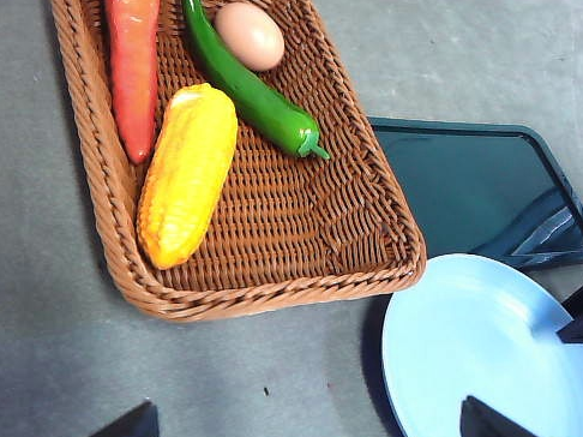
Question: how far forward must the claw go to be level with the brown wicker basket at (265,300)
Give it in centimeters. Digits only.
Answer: 16.5

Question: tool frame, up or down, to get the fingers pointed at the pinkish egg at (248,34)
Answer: up

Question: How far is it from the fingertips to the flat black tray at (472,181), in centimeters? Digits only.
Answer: 43.8

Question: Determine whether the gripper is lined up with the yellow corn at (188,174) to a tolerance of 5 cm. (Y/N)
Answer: N

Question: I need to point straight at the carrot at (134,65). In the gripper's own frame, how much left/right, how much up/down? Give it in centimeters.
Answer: left by 11.5, then up by 7.9

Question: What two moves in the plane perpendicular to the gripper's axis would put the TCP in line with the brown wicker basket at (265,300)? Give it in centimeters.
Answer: left by 2.5, then down by 4.0

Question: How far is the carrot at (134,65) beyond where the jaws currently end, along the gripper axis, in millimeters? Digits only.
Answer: 274

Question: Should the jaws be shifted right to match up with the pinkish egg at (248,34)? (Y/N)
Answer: N

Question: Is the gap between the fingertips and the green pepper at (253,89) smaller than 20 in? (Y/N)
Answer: Y

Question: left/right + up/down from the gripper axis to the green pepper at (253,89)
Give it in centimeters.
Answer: left by 4.3, then up by 6.4

